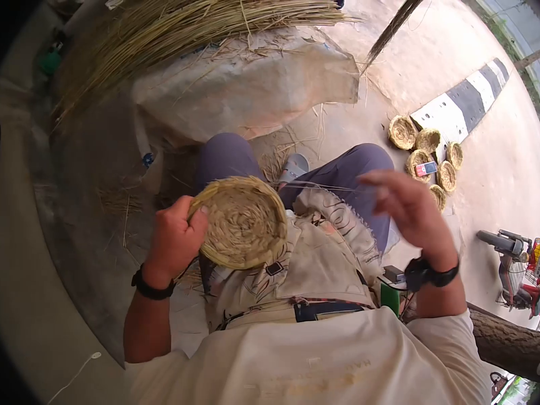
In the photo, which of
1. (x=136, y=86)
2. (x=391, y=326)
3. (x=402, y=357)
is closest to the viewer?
(x=402, y=357)

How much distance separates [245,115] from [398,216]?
17.66 inches

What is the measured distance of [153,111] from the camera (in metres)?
0.38

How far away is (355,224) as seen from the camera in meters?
0.44

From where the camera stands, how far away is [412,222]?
21.1 cm

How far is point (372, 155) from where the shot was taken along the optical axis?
0.44 meters

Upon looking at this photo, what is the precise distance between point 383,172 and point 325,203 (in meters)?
0.27

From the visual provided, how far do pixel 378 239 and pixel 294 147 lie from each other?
0.57m

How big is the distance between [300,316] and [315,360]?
0.08 meters

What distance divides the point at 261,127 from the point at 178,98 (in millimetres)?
257

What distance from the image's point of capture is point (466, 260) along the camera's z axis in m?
0.90

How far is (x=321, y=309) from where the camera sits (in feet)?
0.89

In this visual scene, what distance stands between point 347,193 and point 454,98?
4.536 ft

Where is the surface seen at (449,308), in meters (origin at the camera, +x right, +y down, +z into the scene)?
(0.322, 0.196, 0.231)

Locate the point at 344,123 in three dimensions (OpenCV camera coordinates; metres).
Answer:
(0.348, -0.378, 0.891)

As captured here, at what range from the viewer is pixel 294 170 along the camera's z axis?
820 millimetres

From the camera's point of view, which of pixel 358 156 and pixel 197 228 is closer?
pixel 197 228

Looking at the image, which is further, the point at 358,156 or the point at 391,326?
the point at 358,156

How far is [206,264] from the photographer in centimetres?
40.2

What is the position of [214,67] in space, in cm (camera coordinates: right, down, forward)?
(-12.2, -28.1, 35.6)

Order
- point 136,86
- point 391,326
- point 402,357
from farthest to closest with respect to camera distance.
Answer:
1. point 136,86
2. point 391,326
3. point 402,357

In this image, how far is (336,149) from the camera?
35.53 inches
